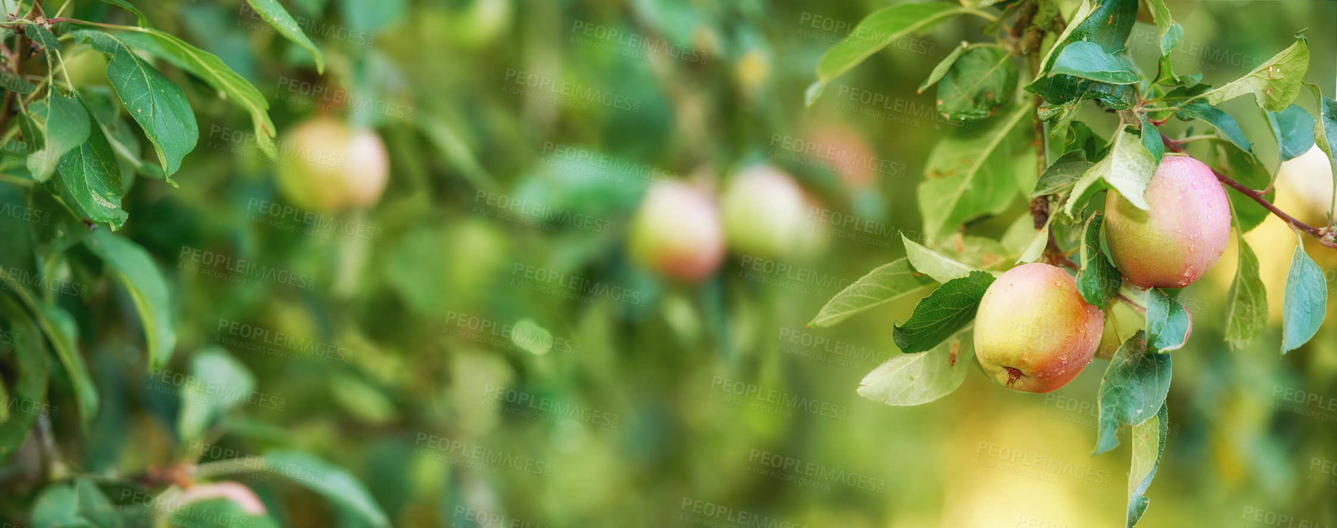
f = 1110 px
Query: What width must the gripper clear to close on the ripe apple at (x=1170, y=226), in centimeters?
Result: 6.5 centimeters
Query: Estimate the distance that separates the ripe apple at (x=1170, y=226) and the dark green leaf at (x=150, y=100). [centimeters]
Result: 51.5 centimeters
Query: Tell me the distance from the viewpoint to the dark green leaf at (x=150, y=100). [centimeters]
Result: 57.7 centimeters
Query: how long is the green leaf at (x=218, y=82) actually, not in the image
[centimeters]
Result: 10.3 centimeters
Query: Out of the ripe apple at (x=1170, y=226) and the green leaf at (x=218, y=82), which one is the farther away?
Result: The green leaf
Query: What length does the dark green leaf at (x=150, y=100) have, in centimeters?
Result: 7.9 centimeters
